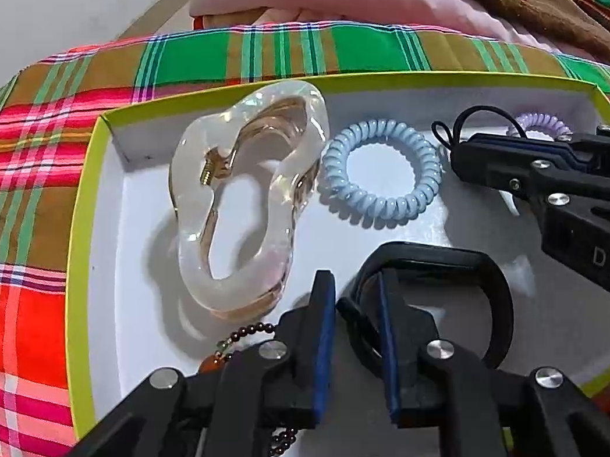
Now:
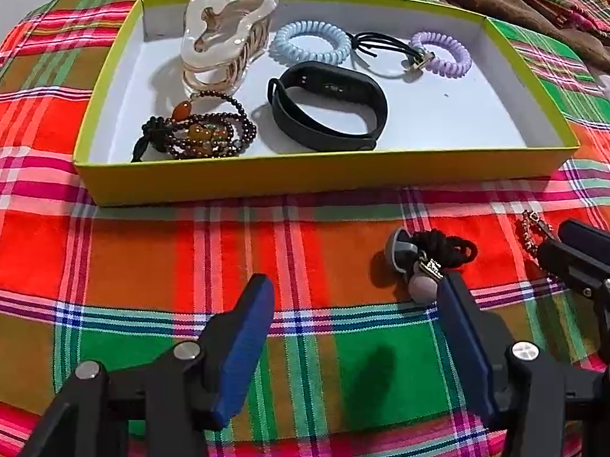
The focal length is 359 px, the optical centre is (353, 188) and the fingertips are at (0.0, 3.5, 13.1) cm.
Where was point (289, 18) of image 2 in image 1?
[342, 122]
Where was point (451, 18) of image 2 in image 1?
[553, 91]
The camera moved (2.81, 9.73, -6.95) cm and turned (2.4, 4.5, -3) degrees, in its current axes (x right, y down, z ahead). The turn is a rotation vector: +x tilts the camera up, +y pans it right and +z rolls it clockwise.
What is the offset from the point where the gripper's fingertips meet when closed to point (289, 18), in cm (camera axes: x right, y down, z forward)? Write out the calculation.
In image 1: (342, 122)
Lens distortion: too large to triangulate
Estimated depth ≈ 23.7 cm
Right of the camera ≈ -4.6 cm
Down from the camera ≈ -12.3 cm
From the fingertips = (right, down, depth) - fingertips = (-4.6, -12.3, 23.7) - (0.0, 3.5, 13.1) = (-4.6, -15.8, 10.6) cm
Would the fingertips close on that exact spot? no
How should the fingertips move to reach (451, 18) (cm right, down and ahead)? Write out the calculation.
In image 1: (553, 91)
Lens distortion: too large to triangulate
Estimated depth ≈ 26.8 cm
Right of the camera ≈ 8.2 cm
Down from the camera ≈ -14.2 cm
From the fingertips = (right, down, depth) - fingertips = (8.2, -14.2, 26.8) - (0.0, 3.5, 13.1) = (8.2, -17.7, 13.7) cm
Would the fingertips close on that exact spot? no
